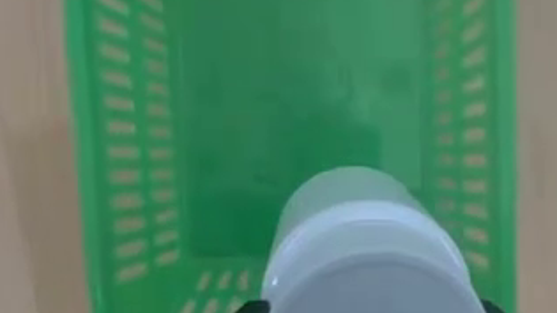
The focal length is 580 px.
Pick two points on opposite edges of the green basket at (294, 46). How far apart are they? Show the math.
Real size ~ 11.7 cm
Edge pixels: (77, 135), (514, 130)
Size in the image = sqrt((514 - 77)**2 + (135 - 130)**2) = 437 px
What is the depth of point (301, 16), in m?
0.20
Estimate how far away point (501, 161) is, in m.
0.15
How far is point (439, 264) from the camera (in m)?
0.09
